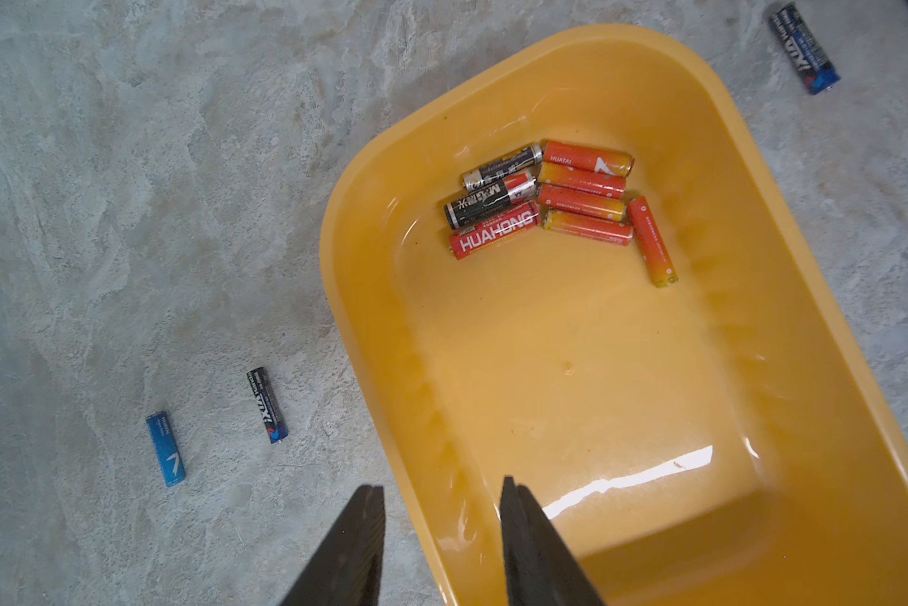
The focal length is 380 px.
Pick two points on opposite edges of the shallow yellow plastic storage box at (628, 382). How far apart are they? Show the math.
True span ≈ 16.9 cm
Opposite edges: (403, 493), (825, 286)
Apparent span = √((825 - 403)² + (493 - 286)²) = 470 px
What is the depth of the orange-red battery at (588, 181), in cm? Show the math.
True span ≈ 4.2 cm
Opposite edges: (540, 171), (624, 189)
Apparent span = √((624 - 540)² + (189 - 171)²) = 86 px
Distance = focal length · true span / apparent span = 380 · 4.2 / 86 = 18.6 cm
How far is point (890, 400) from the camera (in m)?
0.175
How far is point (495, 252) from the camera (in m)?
0.203
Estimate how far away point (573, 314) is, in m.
0.197
